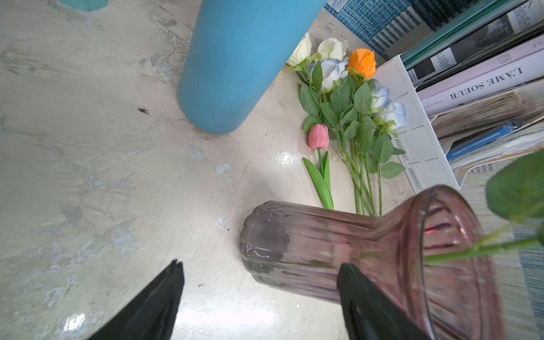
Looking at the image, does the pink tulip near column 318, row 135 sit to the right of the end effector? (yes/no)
Yes.

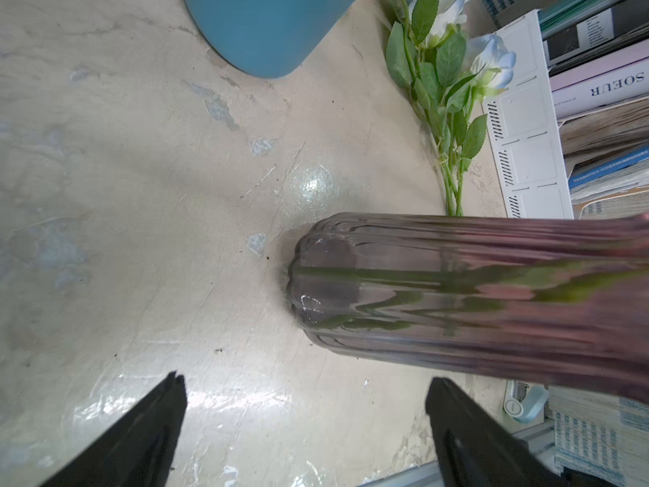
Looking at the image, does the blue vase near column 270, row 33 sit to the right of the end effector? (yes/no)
No.

